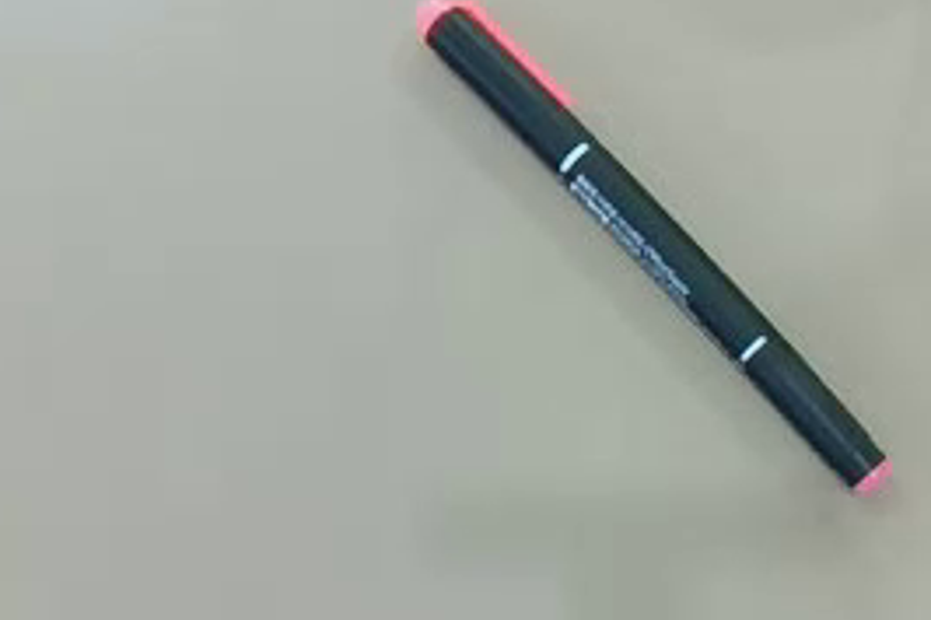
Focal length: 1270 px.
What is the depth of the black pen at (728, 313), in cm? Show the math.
Physical span ≈ 13.7 cm
Opposite edges: (433, 1), (888, 482)
Apparent span = sqrt((888 - 433)^2 + (482 - 1)^2) = 662 px
Depth = focal length * physical span / apparent span = 1270 * 13.7 / 662 = 26.3 cm
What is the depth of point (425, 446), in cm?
25.7
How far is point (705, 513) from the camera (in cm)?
24.7
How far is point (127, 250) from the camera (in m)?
0.272
